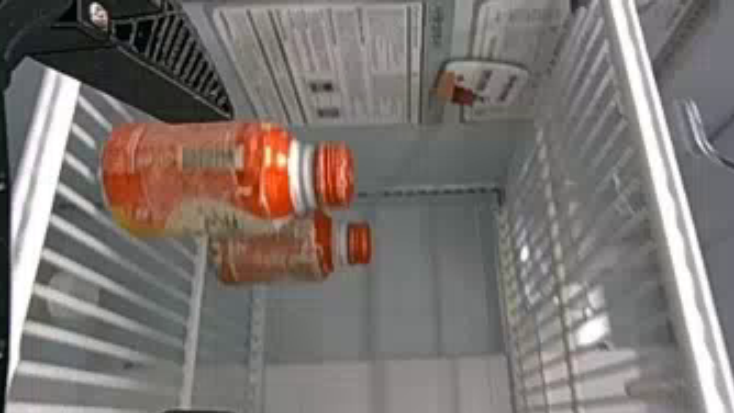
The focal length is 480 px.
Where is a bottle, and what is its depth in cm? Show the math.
Location: (319, 244)
Edges: (215, 273), (370, 232)
Size in pixels = √((370 - 215)² + (273 - 232)²) = 160 px
Real size ≈ 13.2 cm
Distance from the camera = focal length · real size / size in pixels = 480 · 13.2 / 160 = 39.6 cm
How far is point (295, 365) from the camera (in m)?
0.519
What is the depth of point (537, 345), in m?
0.427
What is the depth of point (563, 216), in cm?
35.1
